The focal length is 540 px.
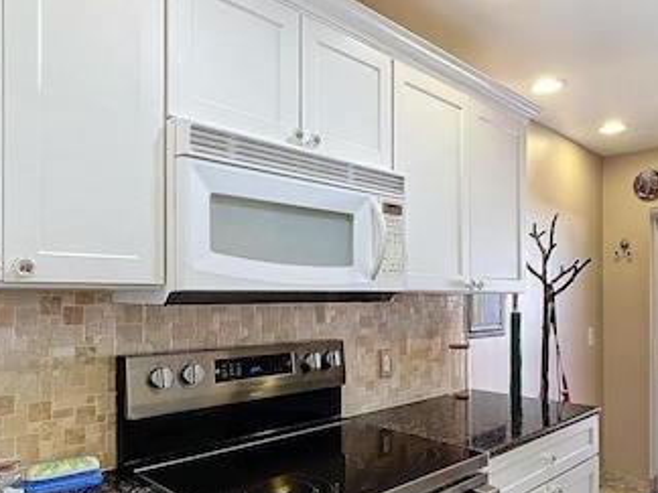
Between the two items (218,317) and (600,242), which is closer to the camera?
(218,317)

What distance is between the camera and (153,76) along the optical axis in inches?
55.1

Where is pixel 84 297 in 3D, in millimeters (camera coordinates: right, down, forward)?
(-675, 151, 1574)

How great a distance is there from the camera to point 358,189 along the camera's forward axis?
177cm

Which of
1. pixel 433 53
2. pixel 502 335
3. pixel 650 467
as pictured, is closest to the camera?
pixel 433 53

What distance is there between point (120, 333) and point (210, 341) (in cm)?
29

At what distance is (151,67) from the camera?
4.58 ft

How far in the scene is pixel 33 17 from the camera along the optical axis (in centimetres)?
125

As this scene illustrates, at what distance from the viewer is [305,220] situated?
167 centimetres

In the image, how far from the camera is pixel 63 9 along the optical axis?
129 cm

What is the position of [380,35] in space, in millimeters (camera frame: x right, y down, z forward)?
(191, -717, 1912)

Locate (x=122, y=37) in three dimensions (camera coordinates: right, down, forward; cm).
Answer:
(-47, -48, 137)

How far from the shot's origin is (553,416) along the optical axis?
2122 millimetres

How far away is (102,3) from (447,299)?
1956 mm

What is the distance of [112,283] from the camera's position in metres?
1.31

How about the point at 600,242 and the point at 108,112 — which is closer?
the point at 108,112

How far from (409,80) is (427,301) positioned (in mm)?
1066

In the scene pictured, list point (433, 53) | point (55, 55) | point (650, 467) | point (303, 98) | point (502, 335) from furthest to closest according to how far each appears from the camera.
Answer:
point (650, 467) → point (502, 335) → point (433, 53) → point (303, 98) → point (55, 55)

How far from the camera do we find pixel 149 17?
1411 millimetres

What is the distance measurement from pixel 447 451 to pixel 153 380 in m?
0.94

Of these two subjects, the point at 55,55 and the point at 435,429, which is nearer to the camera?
the point at 55,55

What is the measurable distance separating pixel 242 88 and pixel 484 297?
1864 millimetres

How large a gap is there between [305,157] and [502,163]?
1.19 meters
